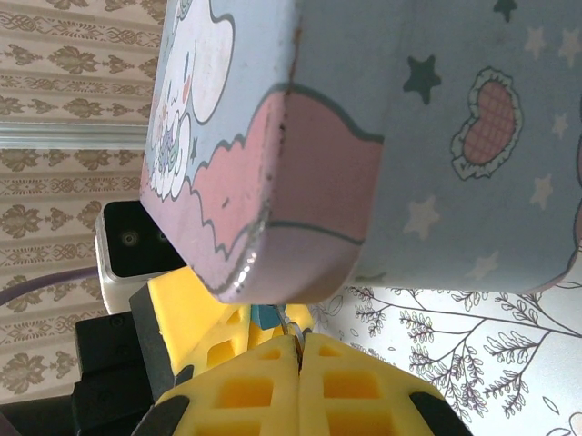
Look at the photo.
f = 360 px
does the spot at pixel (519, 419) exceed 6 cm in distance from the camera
Yes.
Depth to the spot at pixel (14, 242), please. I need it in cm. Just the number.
68
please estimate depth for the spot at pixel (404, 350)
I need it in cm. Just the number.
16
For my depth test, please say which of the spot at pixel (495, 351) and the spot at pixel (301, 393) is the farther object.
spot at pixel (495, 351)
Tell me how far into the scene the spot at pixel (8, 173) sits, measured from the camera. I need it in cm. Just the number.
71
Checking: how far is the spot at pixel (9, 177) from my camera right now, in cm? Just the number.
71
